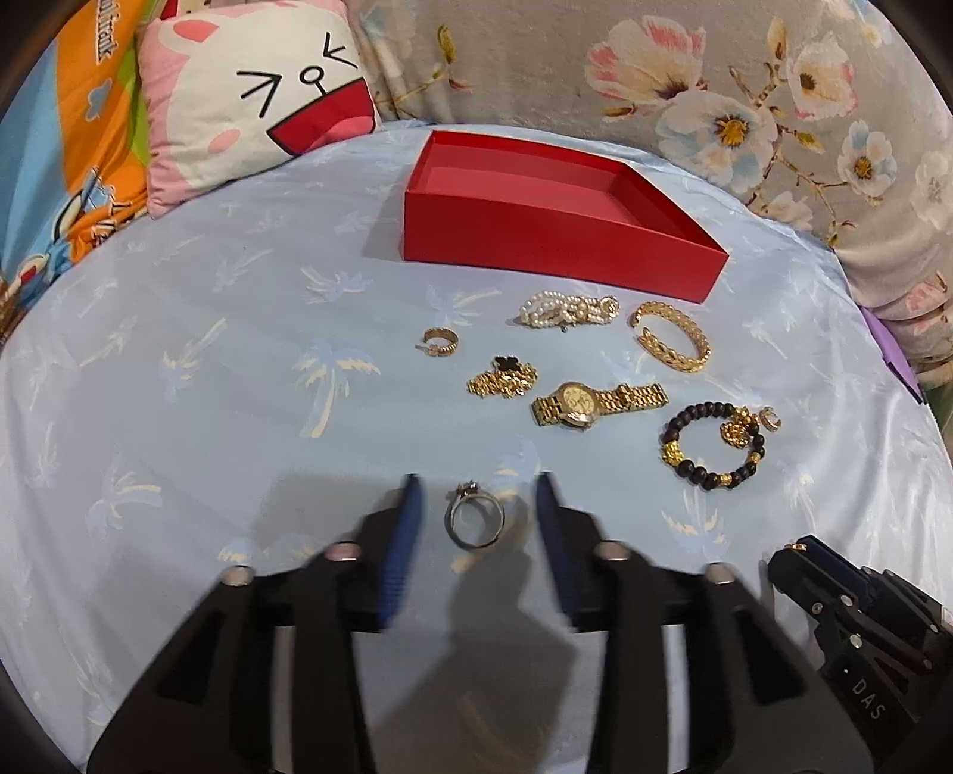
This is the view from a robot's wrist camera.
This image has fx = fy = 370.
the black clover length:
3.0 centimeters
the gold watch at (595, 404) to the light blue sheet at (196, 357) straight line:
20.5 centimeters
